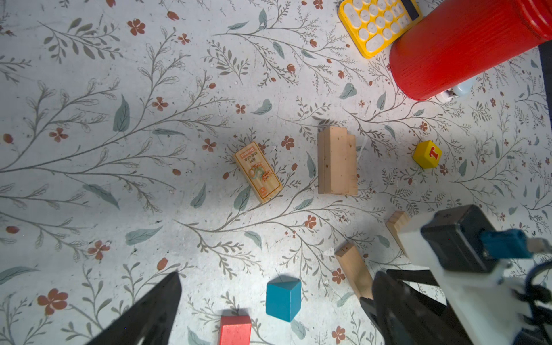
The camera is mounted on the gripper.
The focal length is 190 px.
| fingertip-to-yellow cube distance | 31 centimetres. |
